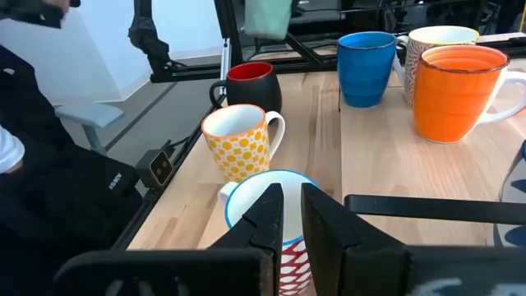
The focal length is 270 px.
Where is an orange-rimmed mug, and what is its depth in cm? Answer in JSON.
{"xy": [463, 74], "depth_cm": 27.6}
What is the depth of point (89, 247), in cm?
72.1
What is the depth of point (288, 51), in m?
0.828
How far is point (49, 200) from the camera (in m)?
0.698
